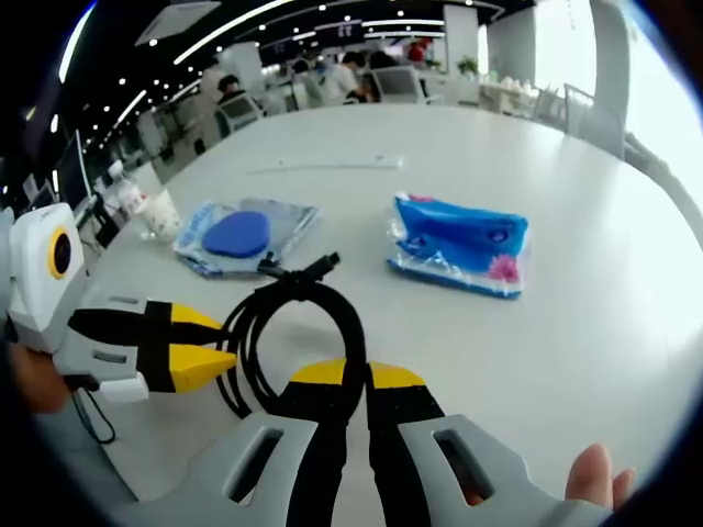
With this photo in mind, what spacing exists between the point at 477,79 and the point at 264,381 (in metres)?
3.426

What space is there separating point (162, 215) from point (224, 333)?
0.281 meters

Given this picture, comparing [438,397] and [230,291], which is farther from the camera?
[230,291]

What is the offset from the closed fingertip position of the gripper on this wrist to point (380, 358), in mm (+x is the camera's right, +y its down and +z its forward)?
(7, 18, 32)

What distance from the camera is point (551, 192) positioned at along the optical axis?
27.5cm

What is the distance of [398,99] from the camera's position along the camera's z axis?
5.865 feet

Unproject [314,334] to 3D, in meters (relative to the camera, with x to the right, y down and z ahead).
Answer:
(-0.033, 0.061, 0.180)

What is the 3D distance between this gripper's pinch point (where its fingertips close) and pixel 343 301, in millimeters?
38

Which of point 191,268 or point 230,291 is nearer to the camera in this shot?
point 230,291

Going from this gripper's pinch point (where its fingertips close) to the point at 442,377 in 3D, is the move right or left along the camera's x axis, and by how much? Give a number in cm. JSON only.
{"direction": "right", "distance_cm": 5.0}

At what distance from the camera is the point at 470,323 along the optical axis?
6.56 inches

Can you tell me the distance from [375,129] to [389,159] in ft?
0.682

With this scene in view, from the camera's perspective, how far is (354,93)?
6.260 feet

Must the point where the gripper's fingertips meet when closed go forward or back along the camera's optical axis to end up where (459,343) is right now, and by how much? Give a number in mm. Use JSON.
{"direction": "forward", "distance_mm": 30}

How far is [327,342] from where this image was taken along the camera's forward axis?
0.174m

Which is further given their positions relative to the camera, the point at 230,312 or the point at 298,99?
the point at 298,99

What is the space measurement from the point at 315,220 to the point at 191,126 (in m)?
5.720

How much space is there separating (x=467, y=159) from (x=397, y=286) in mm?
302

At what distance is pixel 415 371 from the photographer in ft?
0.488

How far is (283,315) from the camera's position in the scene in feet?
0.639

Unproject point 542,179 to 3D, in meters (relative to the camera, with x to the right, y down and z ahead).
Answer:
(0.337, -0.144, 0.304)

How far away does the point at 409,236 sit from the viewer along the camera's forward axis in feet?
0.698

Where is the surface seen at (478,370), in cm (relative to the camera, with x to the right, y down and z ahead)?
(9.0, 8.2, 14.0)

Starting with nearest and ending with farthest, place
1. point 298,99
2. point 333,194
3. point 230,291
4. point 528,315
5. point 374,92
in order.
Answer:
point 528,315 → point 230,291 → point 333,194 → point 374,92 → point 298,99

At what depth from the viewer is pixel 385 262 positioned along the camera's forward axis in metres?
0.221

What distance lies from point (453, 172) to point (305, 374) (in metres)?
0.349

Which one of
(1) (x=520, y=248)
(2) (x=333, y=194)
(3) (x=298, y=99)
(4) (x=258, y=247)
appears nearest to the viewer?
(1) (x=520, y=248)
